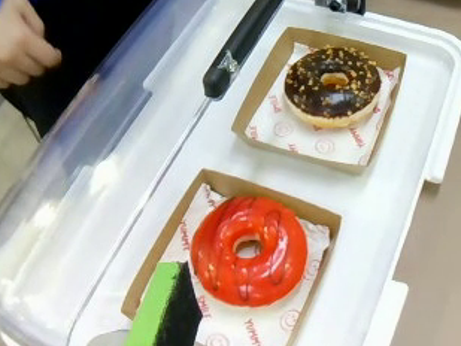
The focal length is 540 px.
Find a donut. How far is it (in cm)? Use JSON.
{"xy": [258, 281], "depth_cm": 38.9}
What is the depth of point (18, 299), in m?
0.258
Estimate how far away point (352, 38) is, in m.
0.577
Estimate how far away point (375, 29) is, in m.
0.573
